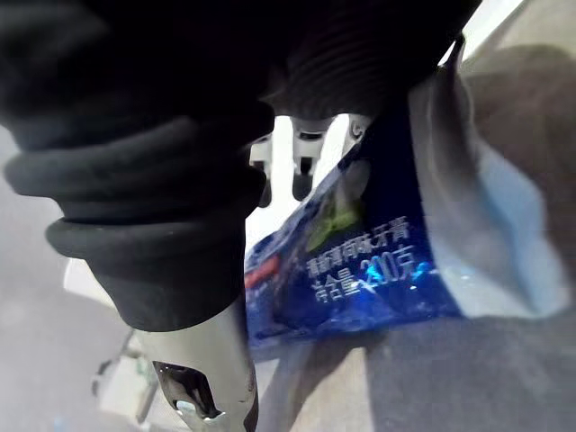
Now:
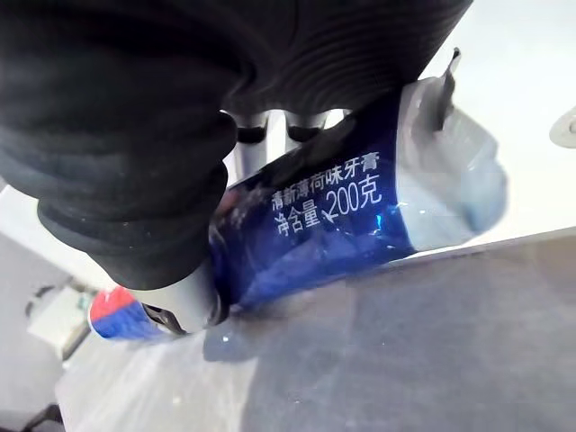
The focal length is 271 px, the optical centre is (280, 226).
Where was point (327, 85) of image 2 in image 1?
on the gripper
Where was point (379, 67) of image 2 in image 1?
on the gripper
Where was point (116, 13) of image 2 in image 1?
on the gripper
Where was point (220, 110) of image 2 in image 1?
on the gripper
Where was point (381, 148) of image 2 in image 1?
on the gripper
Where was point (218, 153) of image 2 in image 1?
on the gripper
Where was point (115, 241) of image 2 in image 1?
on the gripper
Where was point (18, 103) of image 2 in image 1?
on the gripper
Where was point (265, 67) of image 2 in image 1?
on the gripper
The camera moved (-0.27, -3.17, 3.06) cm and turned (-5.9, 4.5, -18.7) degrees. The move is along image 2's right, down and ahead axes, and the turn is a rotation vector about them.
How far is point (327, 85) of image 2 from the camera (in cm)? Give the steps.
In image 1: it moves with the camera, so can't triangulate
Estimated depth ≈ 7.0 cm
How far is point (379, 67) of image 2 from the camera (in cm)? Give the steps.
In image 1: it moves with the camera, so can't triangulate
Estimated depth ≈ 6.6 cm
